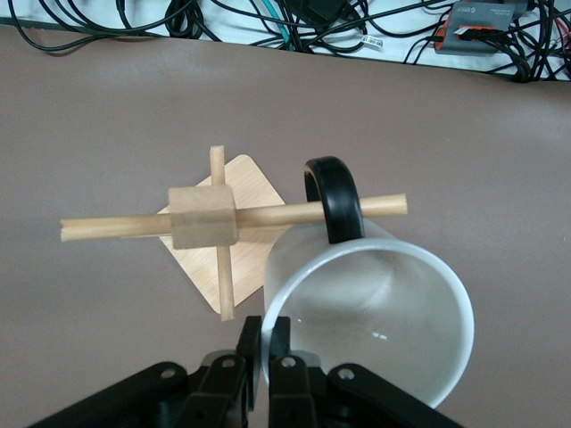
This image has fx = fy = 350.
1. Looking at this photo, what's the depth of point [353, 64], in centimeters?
50.8 centimeters
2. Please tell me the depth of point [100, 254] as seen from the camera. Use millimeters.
455 millimeters
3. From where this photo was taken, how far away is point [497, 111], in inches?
20.9 inches
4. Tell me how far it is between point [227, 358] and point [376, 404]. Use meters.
0.052 meters
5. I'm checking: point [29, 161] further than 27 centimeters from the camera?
yes
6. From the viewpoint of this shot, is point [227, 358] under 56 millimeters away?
no
